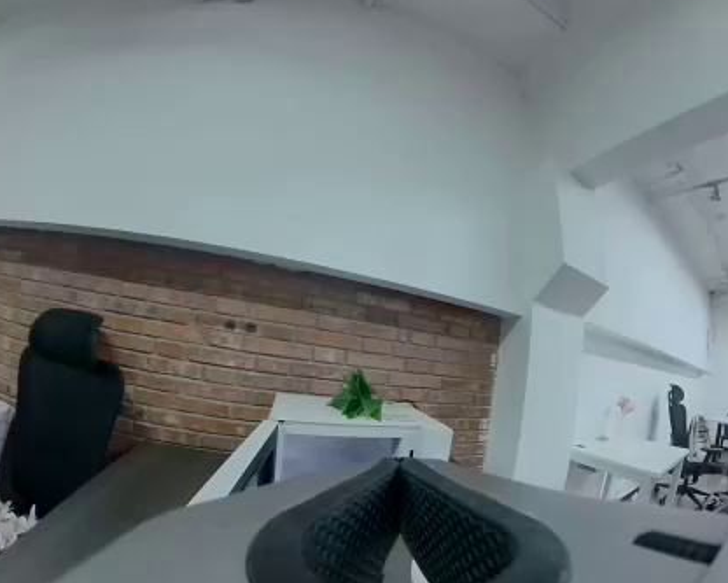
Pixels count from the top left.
Operator: Find out if the point at 531,396 is farther than 200 centimeters from the camera
Reply YES or NO.
Robot: NO.
Operator: Need depth of the point at 347,564 from the camera. Measure in centimeters.
Robot: Approx. 6 centimeters.
Operator: Work out how far the point at 466,170 is from the camera's viewpoint. Measure in centimeters.
Robot: Approx. 110 centimeters.
Operator: What is the depth value of the point at 419,142 (centimeters)?
Robot: Approx. 106 centimeters.
Operator: So how far away from us is the point at 361,154 in this picture (centimeters)?
Robot: Approx. 97 centimeters.
Operator: What distance separates the point at 464,443 from the camera (centimeters)?
Robot: Approx. 100 centimeters.
Operator: Find the distance between the point at 394,321 and the camera. Measure in centimeters.
Robot: Approx. 103 centimeters.
